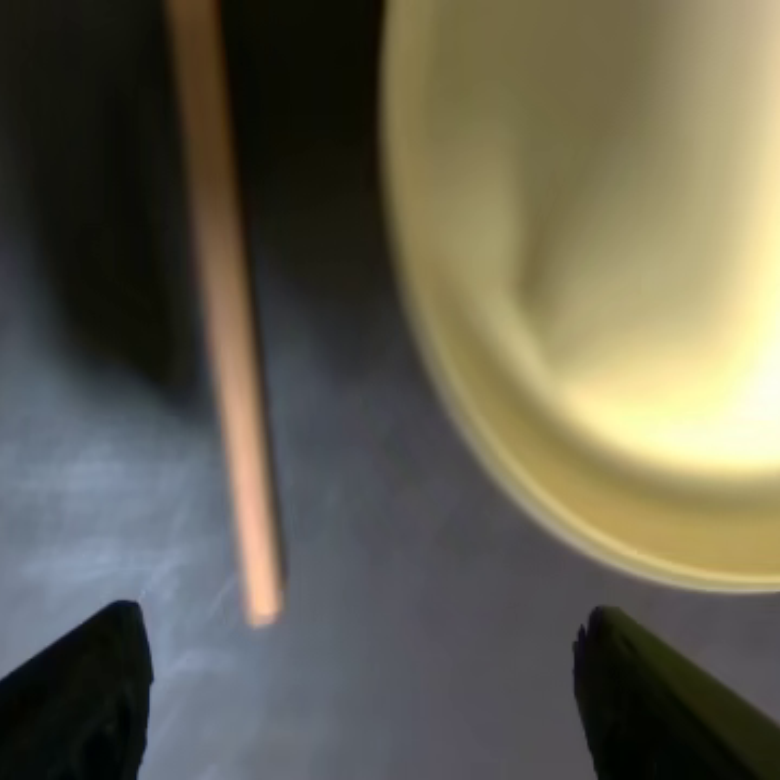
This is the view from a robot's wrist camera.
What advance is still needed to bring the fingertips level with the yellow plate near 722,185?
0.061 metres
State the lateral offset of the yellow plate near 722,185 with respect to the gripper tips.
0.066 metres to the right
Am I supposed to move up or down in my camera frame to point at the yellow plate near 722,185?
up
